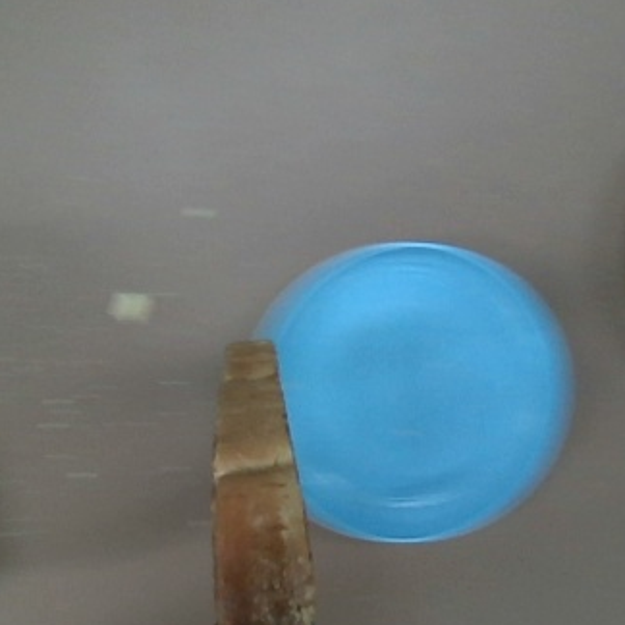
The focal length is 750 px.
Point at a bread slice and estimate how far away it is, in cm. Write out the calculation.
Pixel: (259, 527)
Opposite edges: (211, 512), (303, 509)
Span in pixels = √((303 - 211)² + (512 - 509)²) = 92 px
True span ≈ 1.8 cm
Distance from the camera = focal length × true span / span in pixels = 750 × 1.8 / 92 = 14.7 cm
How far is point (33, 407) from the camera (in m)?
0.50
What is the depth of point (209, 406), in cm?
50.1
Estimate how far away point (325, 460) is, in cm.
50.4
